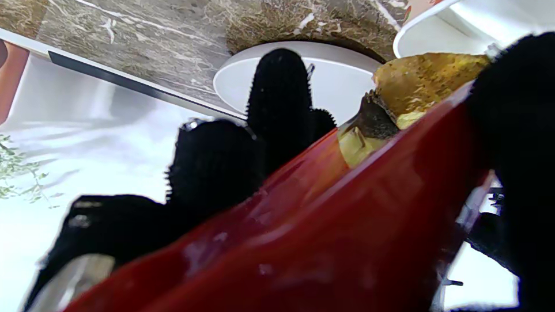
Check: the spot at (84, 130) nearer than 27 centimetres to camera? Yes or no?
no
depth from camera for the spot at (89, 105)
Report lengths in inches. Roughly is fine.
~23 inches
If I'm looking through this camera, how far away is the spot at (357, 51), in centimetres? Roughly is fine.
~33 centimetres
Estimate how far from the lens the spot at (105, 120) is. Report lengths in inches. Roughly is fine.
~24 inches
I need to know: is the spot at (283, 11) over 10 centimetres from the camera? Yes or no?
yes
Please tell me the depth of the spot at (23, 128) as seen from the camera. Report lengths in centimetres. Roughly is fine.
~53 centimetres
